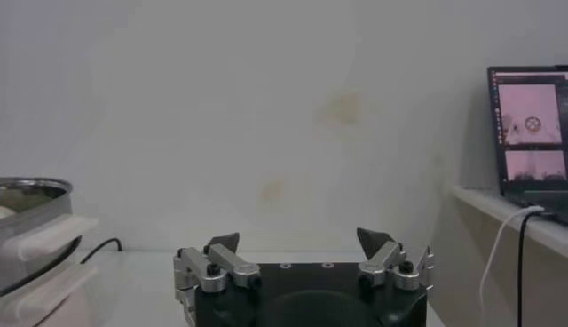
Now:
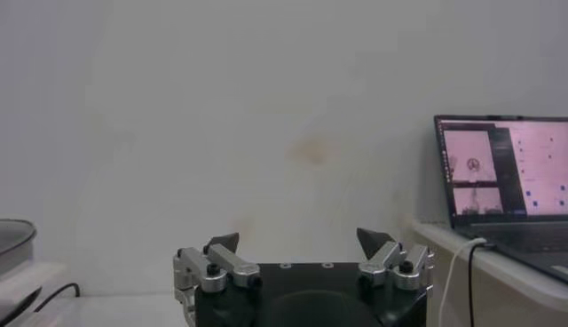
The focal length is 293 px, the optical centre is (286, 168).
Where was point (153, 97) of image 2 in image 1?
[179, 55]
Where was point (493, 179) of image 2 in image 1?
[557, 140]
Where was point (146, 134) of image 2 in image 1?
[174, 95]
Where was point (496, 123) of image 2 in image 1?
[566, 75]
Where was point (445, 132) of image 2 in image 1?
[500, 87]
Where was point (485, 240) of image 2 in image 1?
[542, 208]
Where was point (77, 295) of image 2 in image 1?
[119, 249]
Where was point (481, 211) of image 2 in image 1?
[539, 176]
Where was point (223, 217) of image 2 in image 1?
[252, 179]
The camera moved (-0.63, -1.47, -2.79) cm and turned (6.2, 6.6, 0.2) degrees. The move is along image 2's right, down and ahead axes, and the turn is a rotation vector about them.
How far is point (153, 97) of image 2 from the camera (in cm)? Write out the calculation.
In image 1: (179, 55)
Lens distortion: small
With the camera's turn undone = (179, 55) rotated by (-6.2, -6.6, -0.2) degrees = (143, 86)
Parallax in y = 86 − 97 = -11 px
Pixels from centre = 86 − 168 = -82 px
Depth = (focal length × move down − pixels from centre × move ahead) ÷ parallax = (293 × (-1.47) − (-82) × (-2.79)) ÷ (-11) = (-430.71 − 228.78) ÷ (-11) = -659.49 ÷ (-11) = 60.0 cm
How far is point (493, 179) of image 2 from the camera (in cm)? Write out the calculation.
In image 1: (557, 140)
Lens distortion: small
With the camera's turn undone = (557, 140) rotated by (-6.2, -6.6, -0.2) degrees = (499, 172)
Parallax in y = 172 − 179 = -7 px, too small to triangulate
Depth ≈ 64.5 cm
